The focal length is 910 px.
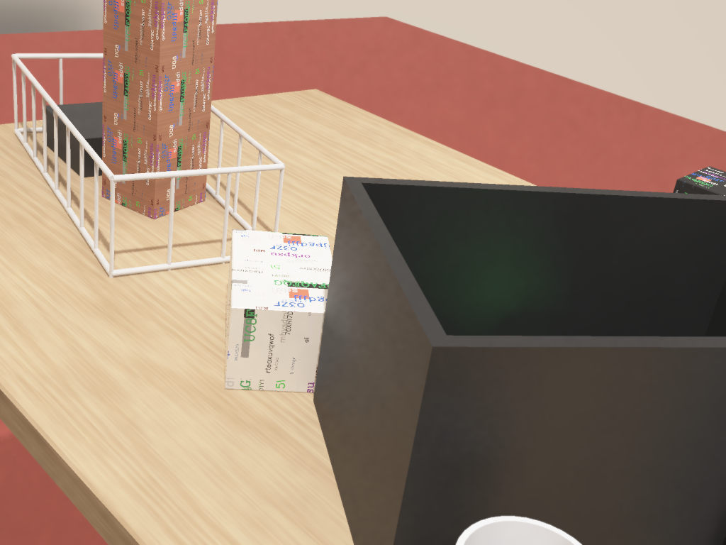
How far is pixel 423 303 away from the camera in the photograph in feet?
1.41

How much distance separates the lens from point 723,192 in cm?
67.6

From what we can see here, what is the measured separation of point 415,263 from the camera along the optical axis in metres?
0.60

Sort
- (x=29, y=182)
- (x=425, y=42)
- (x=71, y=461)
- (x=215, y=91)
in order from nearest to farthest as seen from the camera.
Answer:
1. (x=71, y=461)
2. (x=29, y=182)
3. (x=215, y=91)
4. (x=425, y=42)

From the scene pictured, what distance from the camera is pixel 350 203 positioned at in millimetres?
546

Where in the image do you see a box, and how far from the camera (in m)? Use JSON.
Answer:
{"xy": [276, 310], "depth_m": 0.615}

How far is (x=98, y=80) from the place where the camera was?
432.4 centimetres

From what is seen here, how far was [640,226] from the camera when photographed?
62.0cm

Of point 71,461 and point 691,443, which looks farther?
point 71,461

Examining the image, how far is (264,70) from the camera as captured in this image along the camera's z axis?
489.6 centimetres

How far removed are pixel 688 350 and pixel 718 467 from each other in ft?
0.27

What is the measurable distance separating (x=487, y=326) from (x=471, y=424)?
8.60 inches

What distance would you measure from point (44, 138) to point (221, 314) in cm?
31.9

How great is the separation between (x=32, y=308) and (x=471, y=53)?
5.58 metres

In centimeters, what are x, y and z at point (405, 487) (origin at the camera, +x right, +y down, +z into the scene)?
(2.0, 10.1, 42.9)

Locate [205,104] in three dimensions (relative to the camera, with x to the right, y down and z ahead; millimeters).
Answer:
(-153, -163, 879)

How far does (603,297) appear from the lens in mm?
642

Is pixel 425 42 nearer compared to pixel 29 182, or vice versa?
pixel 29 182
